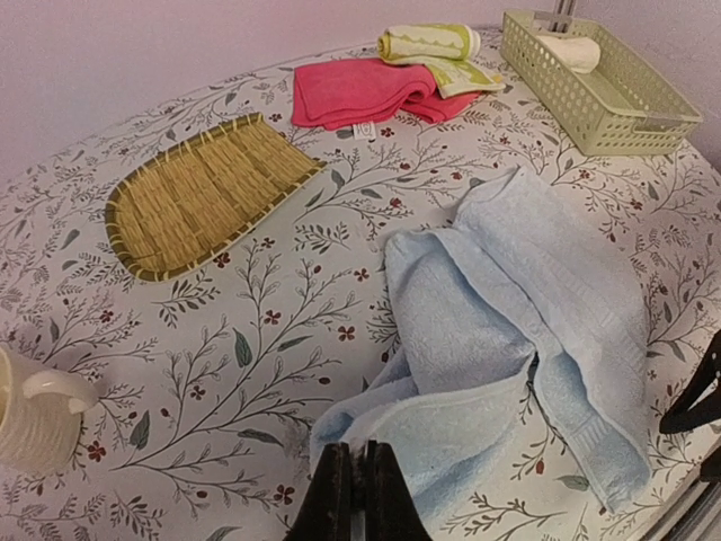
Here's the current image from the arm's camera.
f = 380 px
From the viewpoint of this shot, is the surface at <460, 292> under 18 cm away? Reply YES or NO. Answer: NO
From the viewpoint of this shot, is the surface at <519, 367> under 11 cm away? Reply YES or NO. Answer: NO
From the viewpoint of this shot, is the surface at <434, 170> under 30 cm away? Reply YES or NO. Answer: NO
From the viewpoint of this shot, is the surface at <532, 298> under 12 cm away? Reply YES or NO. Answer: NO
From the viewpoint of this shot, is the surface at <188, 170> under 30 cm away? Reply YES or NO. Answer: NO
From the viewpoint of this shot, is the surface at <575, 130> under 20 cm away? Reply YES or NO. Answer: NO
